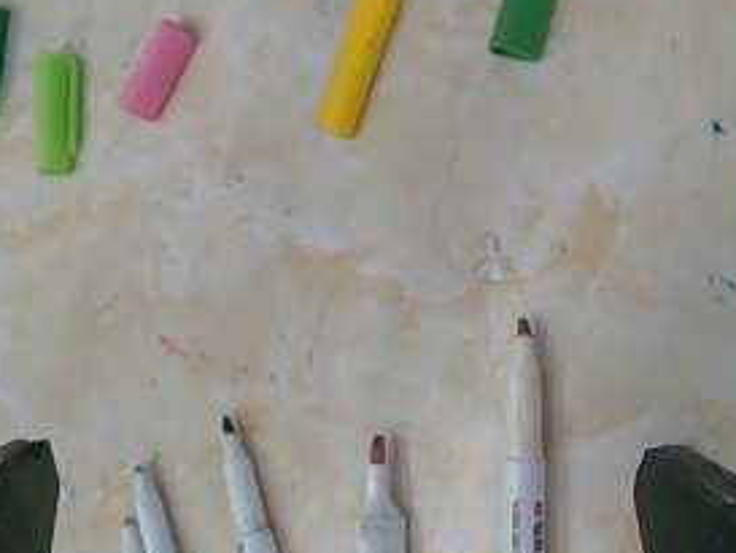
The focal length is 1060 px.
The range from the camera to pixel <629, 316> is 24.1 cm.
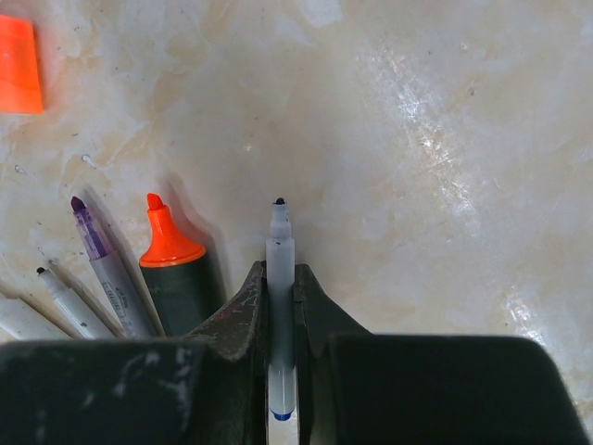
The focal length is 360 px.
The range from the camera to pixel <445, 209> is 14.0 cm.
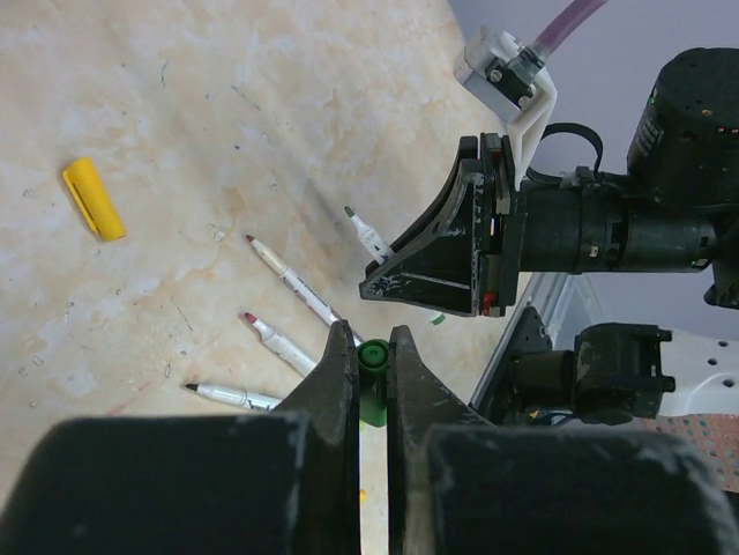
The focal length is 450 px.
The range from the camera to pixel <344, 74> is 39.0 cm.
